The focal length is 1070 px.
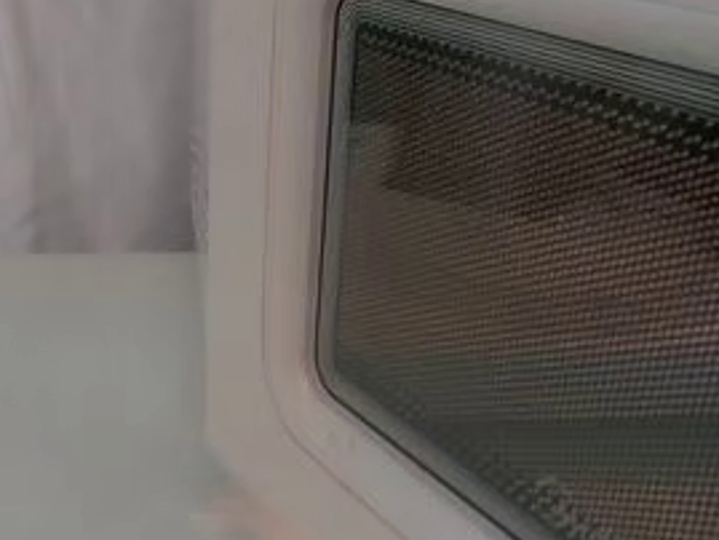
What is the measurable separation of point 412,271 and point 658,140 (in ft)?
0.278

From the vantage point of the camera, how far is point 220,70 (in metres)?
0.335

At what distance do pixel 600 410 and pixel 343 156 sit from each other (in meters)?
0.105

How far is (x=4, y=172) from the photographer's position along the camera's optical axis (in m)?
0.658

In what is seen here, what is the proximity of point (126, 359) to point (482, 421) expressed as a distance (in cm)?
27.6

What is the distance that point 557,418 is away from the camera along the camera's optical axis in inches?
9.42

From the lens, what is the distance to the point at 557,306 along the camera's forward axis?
23.6cm

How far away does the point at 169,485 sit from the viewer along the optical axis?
0.404m

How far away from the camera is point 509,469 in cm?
25.3

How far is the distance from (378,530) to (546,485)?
0.072 metres

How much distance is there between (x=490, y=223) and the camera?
24.9 centimetres

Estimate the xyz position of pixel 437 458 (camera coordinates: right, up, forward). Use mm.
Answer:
(19, -48, 276)

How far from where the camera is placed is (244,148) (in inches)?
12.93

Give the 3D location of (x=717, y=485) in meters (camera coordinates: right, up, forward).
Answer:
(0.067, -0.040, 0.206)

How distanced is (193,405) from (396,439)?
19.1cm

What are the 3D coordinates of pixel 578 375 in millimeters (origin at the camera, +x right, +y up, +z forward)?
(46, -23, 233)

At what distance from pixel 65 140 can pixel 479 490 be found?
47.0 centimetres

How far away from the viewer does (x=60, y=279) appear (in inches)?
22.93
